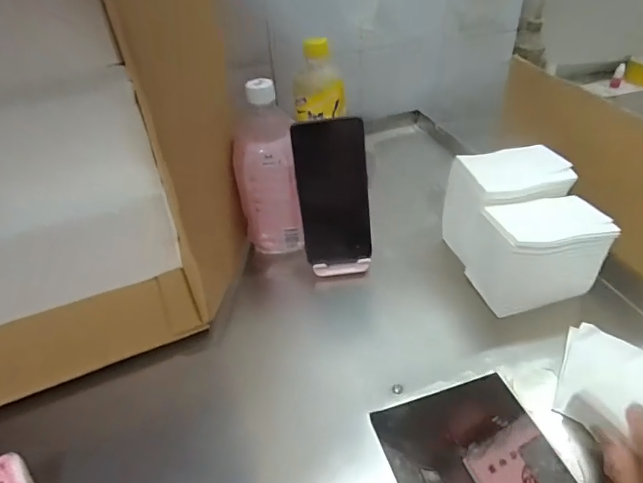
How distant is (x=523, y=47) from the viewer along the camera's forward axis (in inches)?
35.02

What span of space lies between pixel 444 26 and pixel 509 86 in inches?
10.24

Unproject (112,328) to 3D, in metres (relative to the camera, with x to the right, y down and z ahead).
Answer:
(-0.241, 0.101, 0.480)

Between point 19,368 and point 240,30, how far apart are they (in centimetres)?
52.5

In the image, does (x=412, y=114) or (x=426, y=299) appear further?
(x=412, y=114)

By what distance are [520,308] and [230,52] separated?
1.762 ft

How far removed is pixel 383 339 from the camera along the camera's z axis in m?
0.483

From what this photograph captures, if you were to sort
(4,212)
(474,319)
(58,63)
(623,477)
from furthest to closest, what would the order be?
1. (58,63)
2. (4,212)
3. (474,319)
4. (623,477)

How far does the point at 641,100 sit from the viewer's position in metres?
0.979

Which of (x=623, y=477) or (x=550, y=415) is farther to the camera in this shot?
(x=550, y=415)

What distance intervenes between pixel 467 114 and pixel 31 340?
2.550 feet

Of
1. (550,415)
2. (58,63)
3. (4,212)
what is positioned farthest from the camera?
(58,63)

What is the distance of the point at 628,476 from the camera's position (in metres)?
0.278

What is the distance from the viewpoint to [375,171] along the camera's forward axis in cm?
69.3

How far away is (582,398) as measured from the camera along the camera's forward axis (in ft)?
1.069

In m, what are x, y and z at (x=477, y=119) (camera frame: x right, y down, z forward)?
(0.307, -0.240, 0.816)

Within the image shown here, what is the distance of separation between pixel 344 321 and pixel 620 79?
885mm

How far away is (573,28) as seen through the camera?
2.920 feet

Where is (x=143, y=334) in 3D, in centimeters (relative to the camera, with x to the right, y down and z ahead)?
(-21.9, 11.4, 51.2)

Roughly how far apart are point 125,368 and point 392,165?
0.499 metres

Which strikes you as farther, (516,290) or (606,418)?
(516,290)

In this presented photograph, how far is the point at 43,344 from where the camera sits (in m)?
0.435

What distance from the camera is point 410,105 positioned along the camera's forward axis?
762 millimetres
